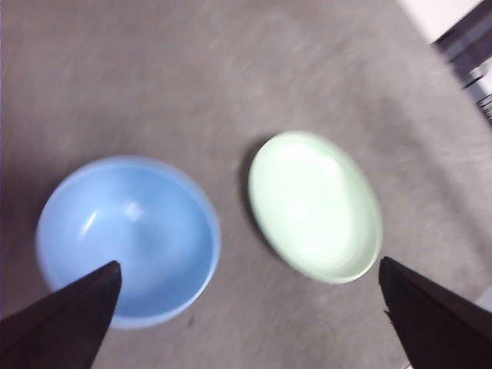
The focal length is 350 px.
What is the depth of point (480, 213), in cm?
67.1
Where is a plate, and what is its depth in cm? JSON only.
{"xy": [315, 203], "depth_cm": 45.8}
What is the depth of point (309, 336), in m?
0.377
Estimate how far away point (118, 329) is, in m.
0.296
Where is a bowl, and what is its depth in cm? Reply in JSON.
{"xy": [127, 239], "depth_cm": 33.0}
